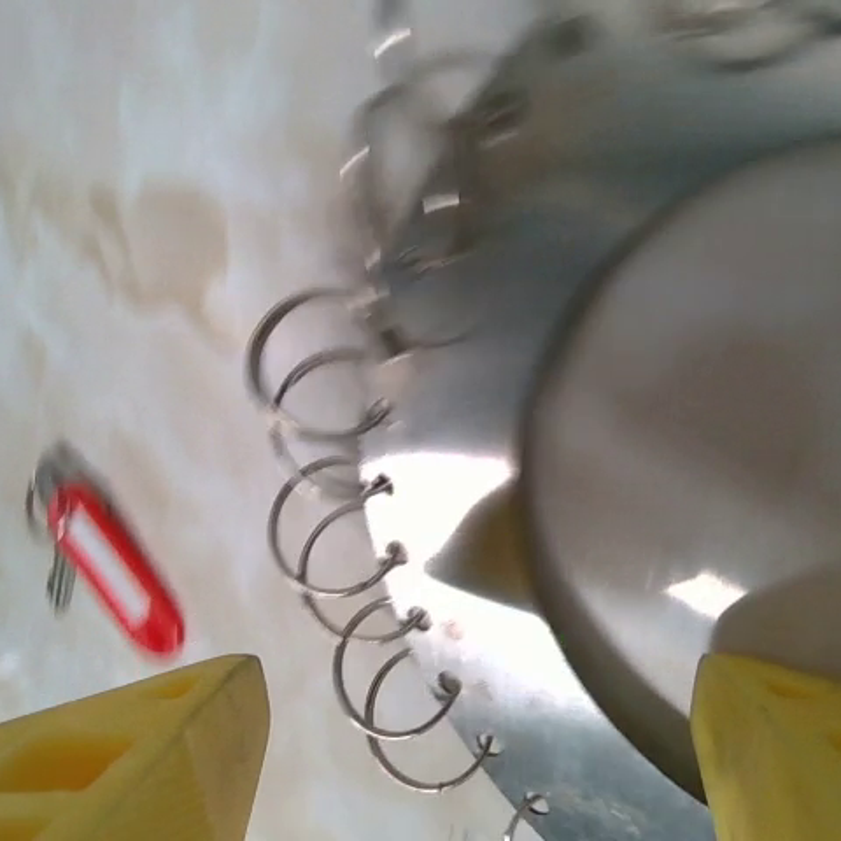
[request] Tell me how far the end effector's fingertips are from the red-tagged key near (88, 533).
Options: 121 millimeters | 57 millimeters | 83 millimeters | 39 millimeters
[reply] 121 millimeters
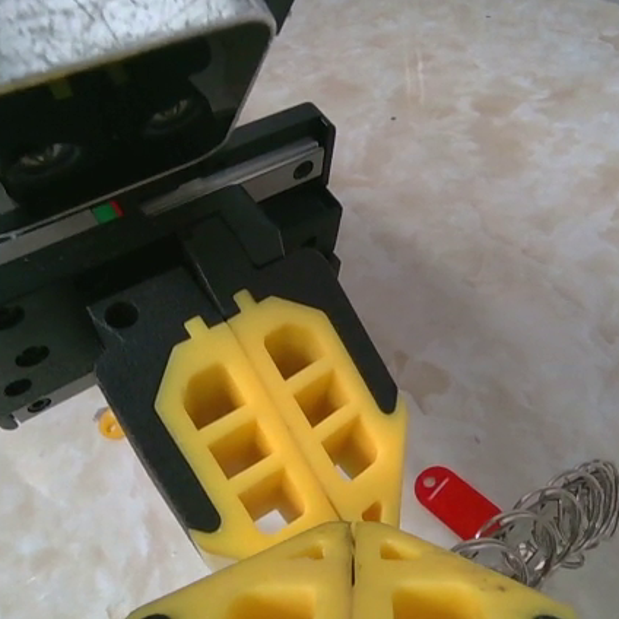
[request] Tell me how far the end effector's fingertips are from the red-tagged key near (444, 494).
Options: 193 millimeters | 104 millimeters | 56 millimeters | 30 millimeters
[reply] 193 millimeters
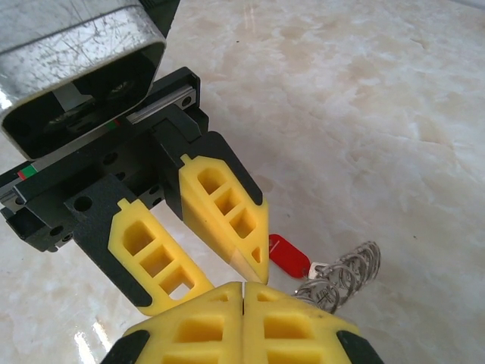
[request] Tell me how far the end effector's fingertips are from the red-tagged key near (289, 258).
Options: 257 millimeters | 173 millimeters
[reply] 173 millimeters
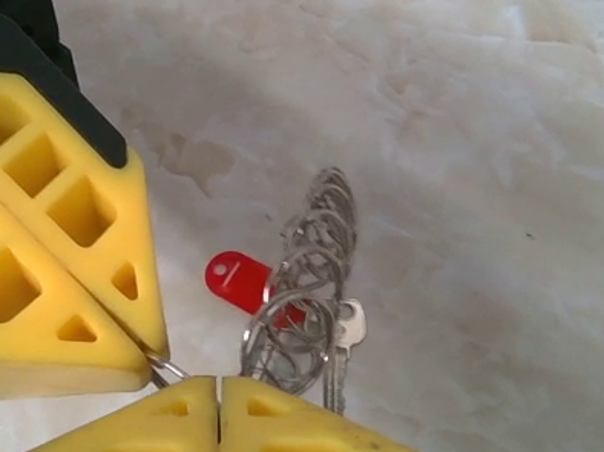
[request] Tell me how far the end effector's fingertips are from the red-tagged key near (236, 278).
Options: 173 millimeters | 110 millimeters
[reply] 173 millimeters
